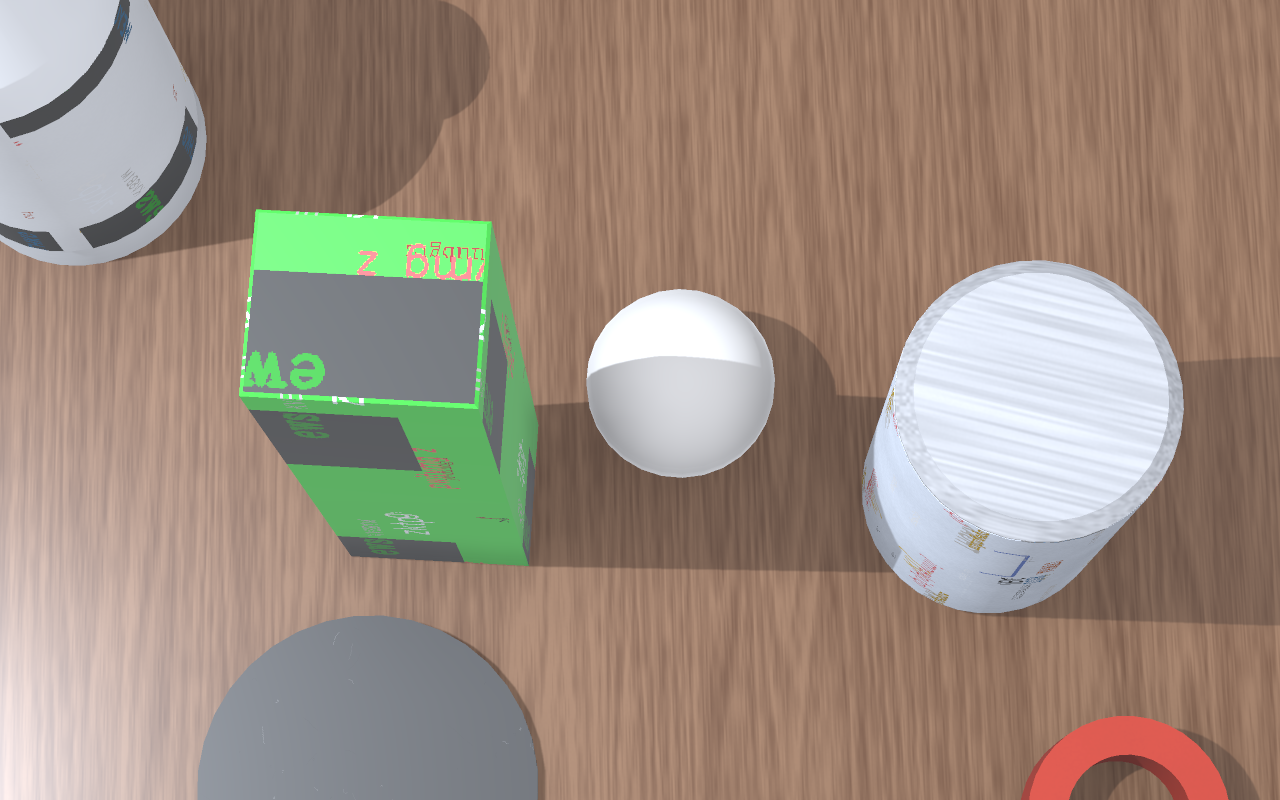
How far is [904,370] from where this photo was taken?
0.635 metres

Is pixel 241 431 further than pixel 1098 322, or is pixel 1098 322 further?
pixel 241 431

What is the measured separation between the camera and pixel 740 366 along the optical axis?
2.340ft

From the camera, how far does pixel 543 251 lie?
76.7 centimetres

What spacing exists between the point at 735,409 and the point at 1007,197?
0.366 ft

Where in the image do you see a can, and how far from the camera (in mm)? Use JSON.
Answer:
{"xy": [1019, 434], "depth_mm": 629}

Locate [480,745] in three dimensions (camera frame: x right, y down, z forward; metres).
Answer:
(-0.042, 0.091, 0.733)

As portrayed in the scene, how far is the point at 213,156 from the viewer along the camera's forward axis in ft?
2.538

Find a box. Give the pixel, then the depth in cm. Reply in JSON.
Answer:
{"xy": [394, 382], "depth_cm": 55.4}

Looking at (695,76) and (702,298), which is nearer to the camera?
(702,298)

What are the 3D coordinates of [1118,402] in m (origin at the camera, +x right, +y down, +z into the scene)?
(0.109, 0.001, 0.631)

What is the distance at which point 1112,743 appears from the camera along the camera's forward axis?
716mm

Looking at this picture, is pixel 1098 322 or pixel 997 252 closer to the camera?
pixel 1098 322

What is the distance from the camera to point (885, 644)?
2.434ft

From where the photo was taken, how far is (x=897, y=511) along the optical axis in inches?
26.89

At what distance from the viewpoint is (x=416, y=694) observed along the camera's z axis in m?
0.736

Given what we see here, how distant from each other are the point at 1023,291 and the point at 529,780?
19.6 centimetres

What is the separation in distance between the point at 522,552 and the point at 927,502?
0.129 m

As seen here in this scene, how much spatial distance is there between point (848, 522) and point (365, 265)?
22.8cm
